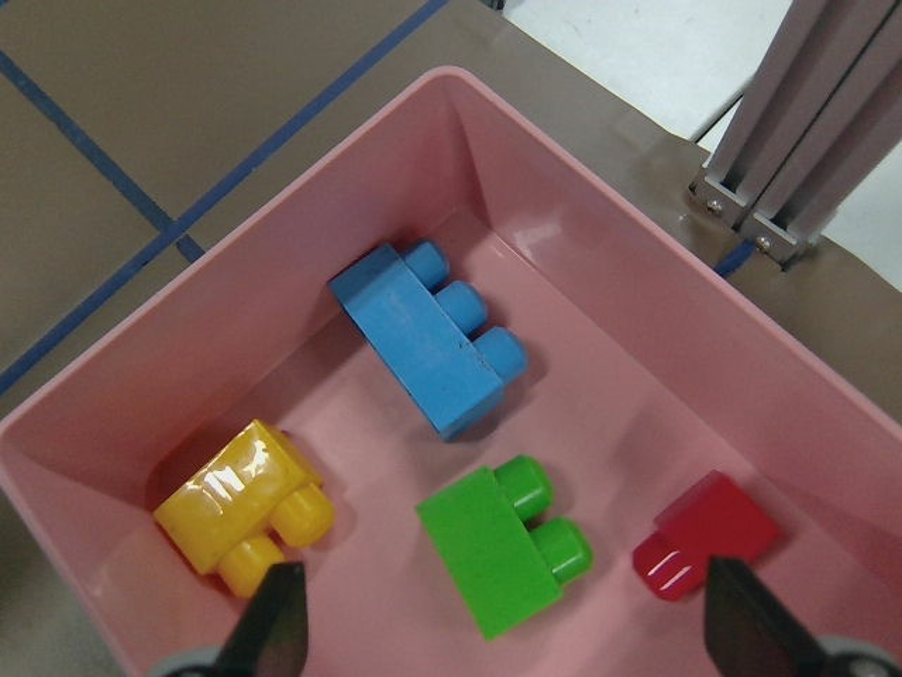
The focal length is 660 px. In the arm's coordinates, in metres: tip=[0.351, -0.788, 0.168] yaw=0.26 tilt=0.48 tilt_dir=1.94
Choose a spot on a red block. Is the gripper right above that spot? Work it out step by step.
Red block: pixel (705, 533)
Going straight down, the gripper lands at: (502, 582)
Gap right in the picture ≈ 0.091 m
Gap up in the picture ≈ 0.018 m
Picture right, in the arm's axes = (cos(yaw), sin(yaw)) = (cos(0.26), sin(0.26)) = (0.966, 0.257)
Picture up, in the arm's axes = (-sin(yaw), cos(yaw)) = (-0.257, 0.966)
Move = gap right × picture right + gap up × picture up = 0.091 × (0.966, 0.257) + 0.018 × (-0.257, 0.966) = (0.083, 0.041) m
Target = tip + move = (0.351, -0.788) + (0.083, 0.041) = (0.434, -0.747) m
Distance to move = √(0.083² + 0.041²) = 0.093 m
Lined up (within 0.02 m)? 0.093 ≥ 0.02, so no
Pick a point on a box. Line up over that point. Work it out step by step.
Box: pixel (465, 85)
Going straight down, the gripper lands at: (502, 582)
Gap right in the picture ≈ -0.006 m
Gap up in the picture ≈ 0.197 m
Picture right, in the arm's axes = (cos(yaw), sin(yaw)) = (cos(0.26), sin(0.26)) = (0.966, 0.257)
Picture up, in the arm's axes = (-sin(yaw), cos(yaw)) = (-0.257, 0.966)
Move = gap right × picture right + gap up × picture up = -0.006 × (0.966, 0.257) + 0.197 × (-0.257, 0.966) = (-0.056, 0.189) m
Target = tip + move = (0.351, -0.788) + (-0.056, 0.189) = (0.295, -0.599) m
Distance to move = √((-0.056)² + 0.189²) = 0.197 m
Already lined up (within 0.02 m)? 0.197 ≥ 0.02, so no
